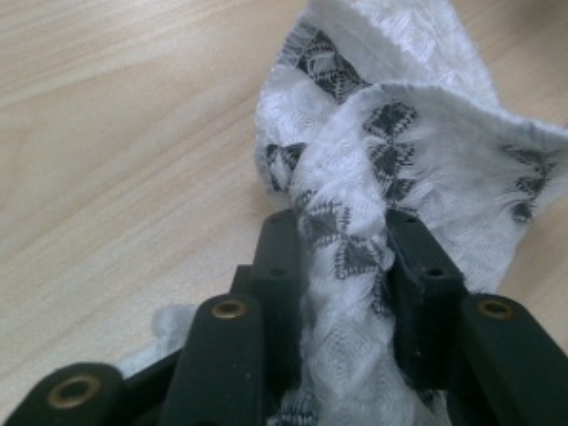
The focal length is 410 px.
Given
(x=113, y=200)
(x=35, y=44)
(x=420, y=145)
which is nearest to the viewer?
(x=420, y=145)

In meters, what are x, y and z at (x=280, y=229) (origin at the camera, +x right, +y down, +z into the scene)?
(-0.001, 0.004, 0.094)

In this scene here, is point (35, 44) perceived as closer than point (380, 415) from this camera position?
No

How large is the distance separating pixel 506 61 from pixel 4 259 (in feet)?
0.60

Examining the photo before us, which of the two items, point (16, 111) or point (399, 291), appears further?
point (16, 111)

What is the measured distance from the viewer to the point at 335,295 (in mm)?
83

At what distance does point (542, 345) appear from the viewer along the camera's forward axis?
6.0cm

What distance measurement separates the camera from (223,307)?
72 mm

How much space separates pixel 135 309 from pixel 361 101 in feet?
0.26

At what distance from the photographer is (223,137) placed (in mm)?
134

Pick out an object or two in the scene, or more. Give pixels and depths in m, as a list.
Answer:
- patterned white cloth (392,172): 0.098 m

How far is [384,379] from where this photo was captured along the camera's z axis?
0.08 m

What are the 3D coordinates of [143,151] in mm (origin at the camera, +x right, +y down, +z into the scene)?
(-43, -19, 130)

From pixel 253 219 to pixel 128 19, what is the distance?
9.2cm

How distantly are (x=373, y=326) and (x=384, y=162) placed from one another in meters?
0.04

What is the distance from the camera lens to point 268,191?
4.49 inches

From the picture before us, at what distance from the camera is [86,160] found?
12.7 cm

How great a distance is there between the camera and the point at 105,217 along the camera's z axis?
0.391 ft
